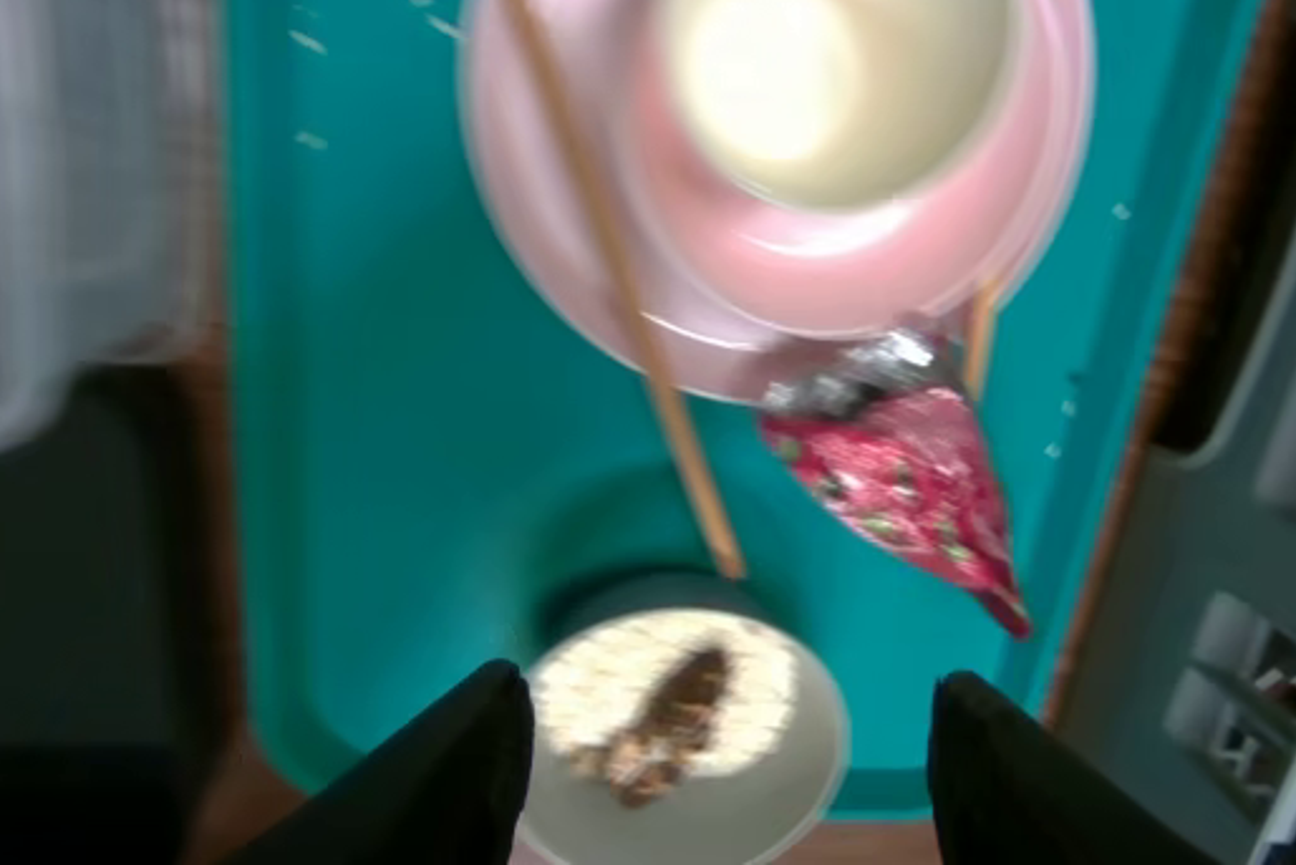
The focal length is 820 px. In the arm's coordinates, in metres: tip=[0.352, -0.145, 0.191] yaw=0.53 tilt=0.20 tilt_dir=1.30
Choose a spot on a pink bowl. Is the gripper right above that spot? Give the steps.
Pink bowl: at (818, 273)
Going straight down, the gripper lands at: (651, 357)
Error right in the image ≈ 0.045 m
Error up in the image ≈ 0.028 m
Image right, in the arm's axes = (cos(yaw), sin(yaw)) = (cos(0.53), sin(0.53)) = (0.863, 0.506)
Image up, in the arm's axes = (-sin(yaw), cos(yaw)) = (-0.506, 0.863)
Move = error right × image right + error up × image up = 0.045 × (0.863, 0.506) + 0.028 × (-0.506, 0.863) = (0.025, 0.047) m
New position = tip + move = (0.352, -0.145) + (0.025, 0.047) = (0.377, -0.098) m
Distance to move = √(0.025² + 0.047²) = 0.053 m
Lined up (within 0.02 m)? 0.053 ≥ 0.02, so no
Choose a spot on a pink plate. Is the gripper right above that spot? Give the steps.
Pink plate: at (727, 349)
Going straight down, the gripper lands at: (651, 357)
Error right in the image ≈ 0.026 m
Error up in the image ≈ -0.004 m
Image right, in the arm's axes = (cos(yaw), sin(yaw)) = (cos(0.53), sin(0.53)) = (0.863, 0.506)
Image up, in the arm's axes = (-sin(yaw), cos(yaw)) = (-0.506, 0.863)
Move = error right × image right + error up × image up = 0.026 × (0.863, 0.506) + (-0.004) × (-0.506, 0.863) = (0.024, 0.010) m
New position = tip + move = (0.352, -0.145) + (0.024, 0.010) = (0.376, -0.135) m
Distance to move = √(0.024² + 0.010²) = 0.026 m
Lined up (within 0.02 m)? 0.026 ≥ 0.02, so no
